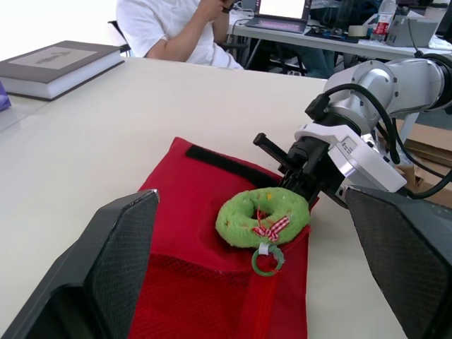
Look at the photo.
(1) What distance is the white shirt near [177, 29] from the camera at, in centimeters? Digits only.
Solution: 104.6
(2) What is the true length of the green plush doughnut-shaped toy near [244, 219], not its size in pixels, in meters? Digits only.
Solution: 0.072
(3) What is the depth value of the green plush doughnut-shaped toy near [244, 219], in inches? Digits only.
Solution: 8.1
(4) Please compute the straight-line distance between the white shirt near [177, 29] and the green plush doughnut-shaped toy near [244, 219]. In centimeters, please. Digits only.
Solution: 104.2
